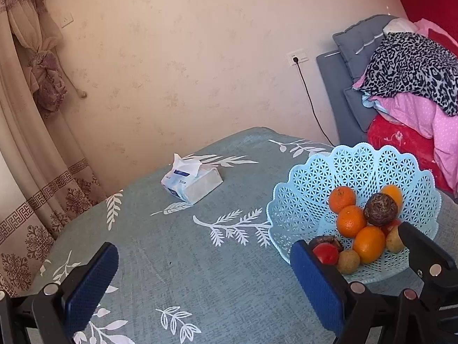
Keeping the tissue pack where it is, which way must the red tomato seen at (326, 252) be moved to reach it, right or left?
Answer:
Left.
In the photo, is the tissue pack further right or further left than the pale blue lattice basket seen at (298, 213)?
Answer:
Left.
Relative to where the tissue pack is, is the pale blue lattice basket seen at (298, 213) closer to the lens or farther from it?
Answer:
Closer.
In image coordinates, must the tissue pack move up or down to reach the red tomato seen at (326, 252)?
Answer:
Down.
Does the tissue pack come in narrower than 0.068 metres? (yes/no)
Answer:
No.
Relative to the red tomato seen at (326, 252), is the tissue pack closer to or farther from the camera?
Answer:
Farther.
